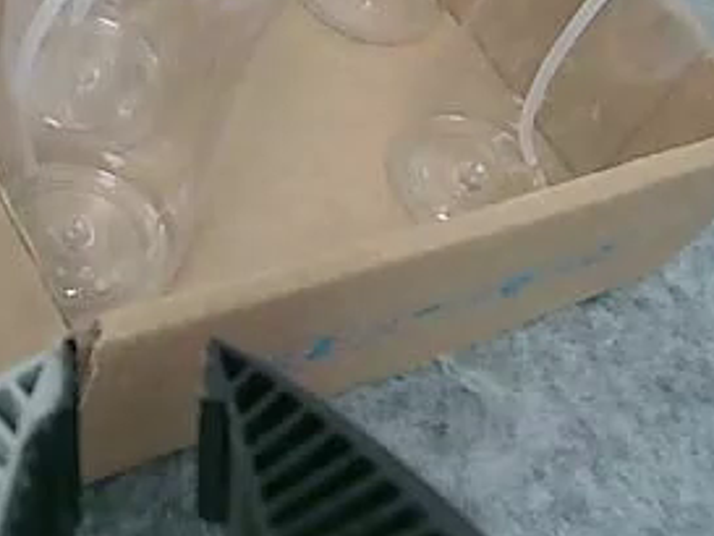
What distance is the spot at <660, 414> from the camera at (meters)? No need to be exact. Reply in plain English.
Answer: Looks like 0.23 m.
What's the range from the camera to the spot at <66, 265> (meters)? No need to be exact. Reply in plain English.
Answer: The camera is 0.21 m from the spot at <66, 265>.
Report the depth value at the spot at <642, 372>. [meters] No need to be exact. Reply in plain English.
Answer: The spot at <642, 372> sits about 0.24 m away.
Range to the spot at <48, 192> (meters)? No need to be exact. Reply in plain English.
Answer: 0.21 m or so.
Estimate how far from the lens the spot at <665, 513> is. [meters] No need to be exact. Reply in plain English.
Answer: 0.22 m.
